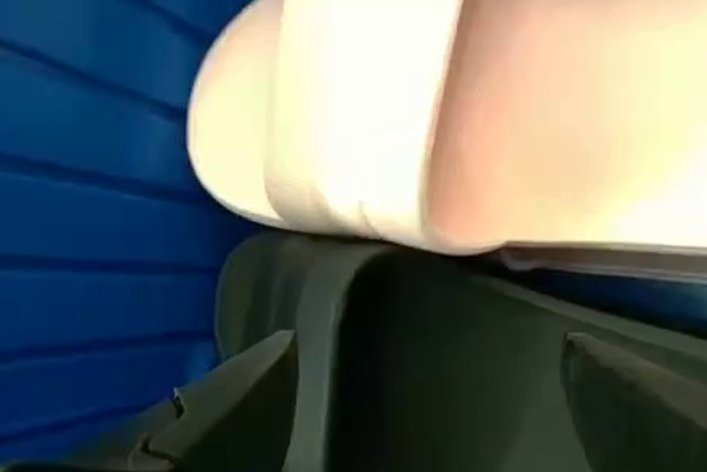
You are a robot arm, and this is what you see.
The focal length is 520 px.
Laterally, the light pink rubber slide near column 541, row 100 lies away from the gripper tips by 0.03 meters right.
Ignoring sideways offset, the dim black rubber slide near column 427, row 370 is ahead of the fingertips along the gripper's pointing direction by 0.09 meters.
From the viewpoint of this photo, the light pink rubber slide near column 541, row 100 is 0.14 meters away.
In the gripper frame, the vertical correction needed to align with the dim black rubber slide near column 427, row 370 is 0.06 meters down.
